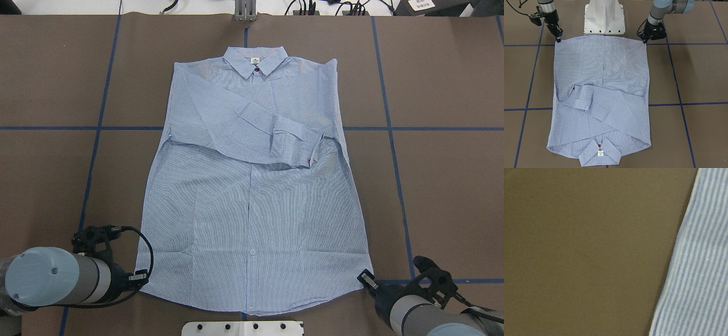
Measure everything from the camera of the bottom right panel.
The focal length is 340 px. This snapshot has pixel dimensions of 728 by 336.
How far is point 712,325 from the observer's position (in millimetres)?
152

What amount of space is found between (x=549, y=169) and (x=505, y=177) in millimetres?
19

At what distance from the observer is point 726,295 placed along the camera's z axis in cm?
15.1

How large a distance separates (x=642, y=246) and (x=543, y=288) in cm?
4.8

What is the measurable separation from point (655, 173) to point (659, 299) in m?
0.056

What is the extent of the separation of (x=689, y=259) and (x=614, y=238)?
0.035m

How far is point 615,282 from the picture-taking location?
0.152 m

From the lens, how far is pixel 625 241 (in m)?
0.149

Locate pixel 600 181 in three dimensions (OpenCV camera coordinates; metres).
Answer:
(-0.007, -0.031, 0.145)

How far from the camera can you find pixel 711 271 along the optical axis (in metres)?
0.151

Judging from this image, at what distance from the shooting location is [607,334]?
0.508 feet

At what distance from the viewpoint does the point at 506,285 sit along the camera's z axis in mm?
150

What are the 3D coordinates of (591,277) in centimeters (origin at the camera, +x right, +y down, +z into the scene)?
(-1.1, 1.1, 15.1)

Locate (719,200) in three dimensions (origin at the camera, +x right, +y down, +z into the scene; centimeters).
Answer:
(4.6, -2.3, 14.7)

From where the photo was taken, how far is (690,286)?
0.151m

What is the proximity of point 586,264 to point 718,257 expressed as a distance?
6.0 centimetres

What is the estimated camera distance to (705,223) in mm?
149

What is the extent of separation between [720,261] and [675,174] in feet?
0.144
